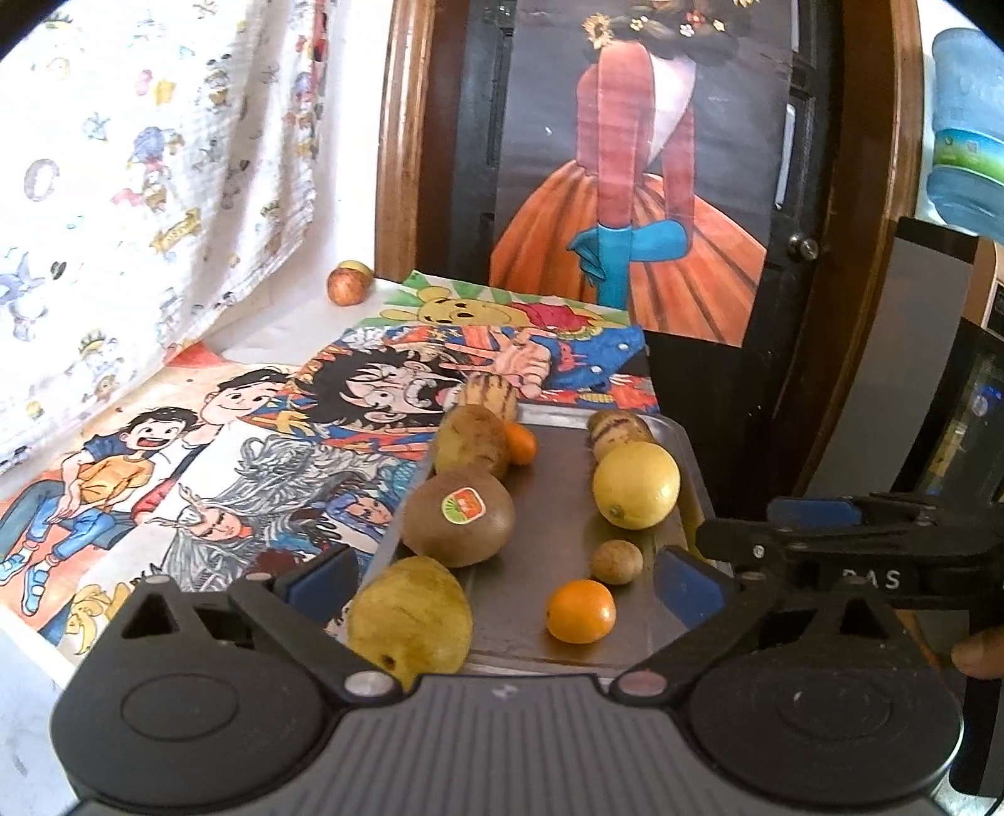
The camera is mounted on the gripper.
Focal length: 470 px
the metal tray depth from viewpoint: 12.3 in
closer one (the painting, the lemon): the lemon
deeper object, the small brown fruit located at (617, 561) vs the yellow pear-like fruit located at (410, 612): the small brown fruit
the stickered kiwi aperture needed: 2.4 in
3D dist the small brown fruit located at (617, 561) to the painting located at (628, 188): 32.4 in
